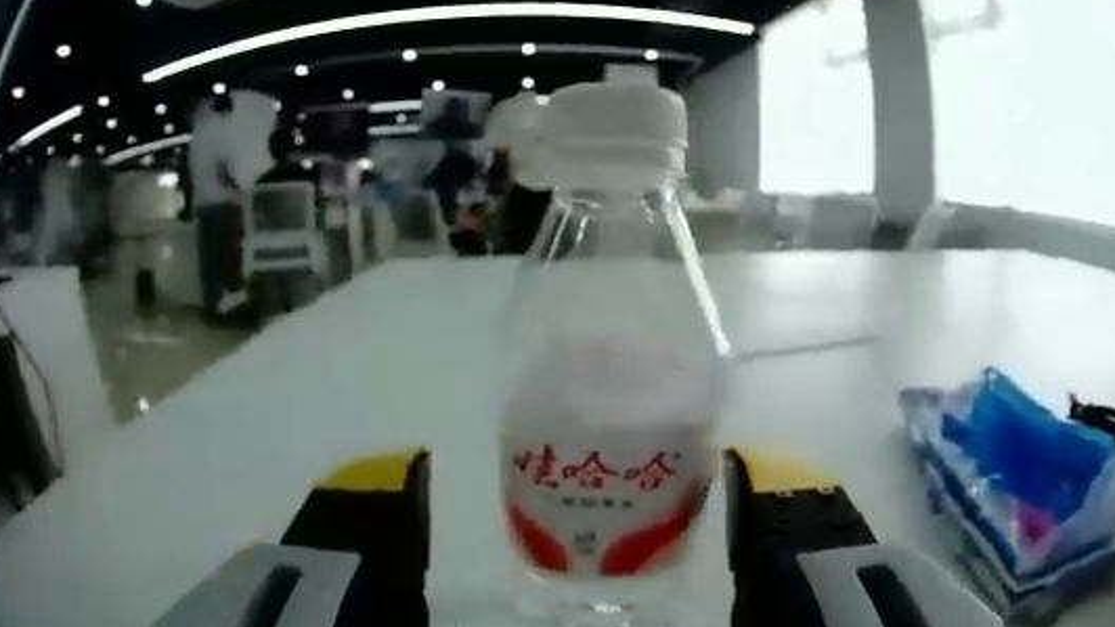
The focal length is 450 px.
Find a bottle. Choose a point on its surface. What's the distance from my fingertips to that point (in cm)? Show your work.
Where the fingertips would meet: pixel (564, 436), depth ≈ 12.4 cm
Bottle: pixel (619, 344), depth ≈ 8.4 cm
Ahead = object depth - fingertip depth = 8.4 - 12.4 = -4.0 cm
Right of the fingertips ≈ 1.1 cm
Down from the fingertips ≈ -3.5 cm
Straight-line distance = √(ahead² + right² + down²) = √((-4.0)² + 1.1² + (-3.5)²) = 5.4 cm
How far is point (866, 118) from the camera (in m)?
2.767
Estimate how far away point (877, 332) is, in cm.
42.6
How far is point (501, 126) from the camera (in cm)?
256.5
